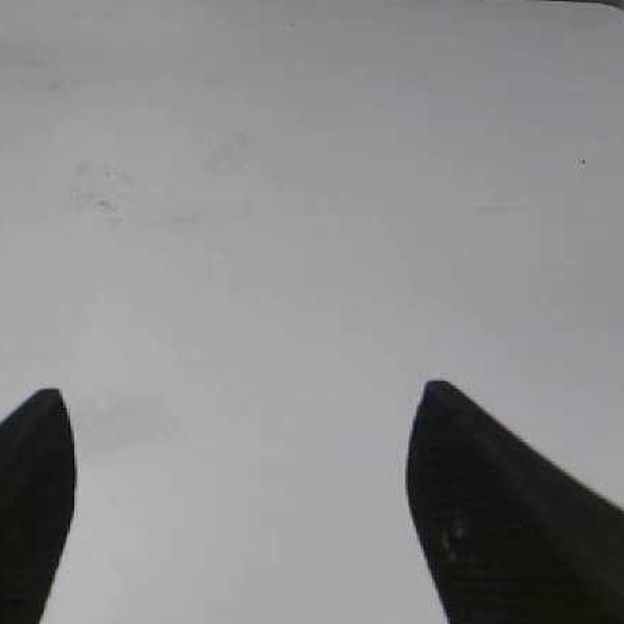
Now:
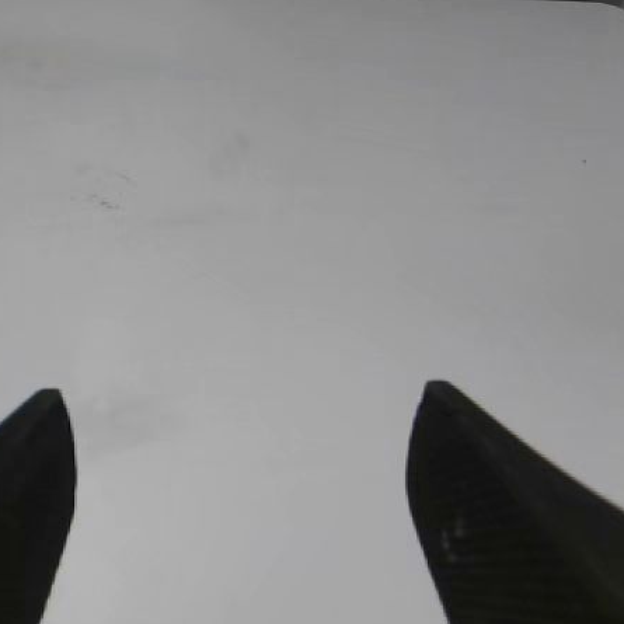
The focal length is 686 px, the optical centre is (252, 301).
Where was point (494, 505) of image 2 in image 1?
on the gripper
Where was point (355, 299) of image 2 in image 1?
[352, 299]
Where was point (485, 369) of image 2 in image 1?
[482, 369]
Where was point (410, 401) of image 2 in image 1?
[408, 402]
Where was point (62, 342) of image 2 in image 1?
[60, 343]
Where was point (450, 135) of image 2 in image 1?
[448, 135]
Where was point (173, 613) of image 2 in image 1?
[170, 613]
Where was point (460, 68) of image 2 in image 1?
[458, 67]
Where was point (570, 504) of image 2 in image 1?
on the gripper
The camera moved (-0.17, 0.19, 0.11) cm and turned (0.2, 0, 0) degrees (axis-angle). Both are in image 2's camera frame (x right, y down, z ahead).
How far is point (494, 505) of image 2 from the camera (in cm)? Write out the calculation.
Match in image 1: it moves with the camera, so can't triangulate
Depth by eye ≈ 8.9 cm
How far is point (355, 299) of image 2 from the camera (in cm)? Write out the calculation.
Match in image 1: (352, 299)
Lens distortion: small
Without the rotation = (352, 299) rotated by (-0.2, 0, 0) degrees = (352, 301)
Disparity in x = 352 − 355 = -3 px, too small to triangulate
Depth by eye ≈ 41.0 cm
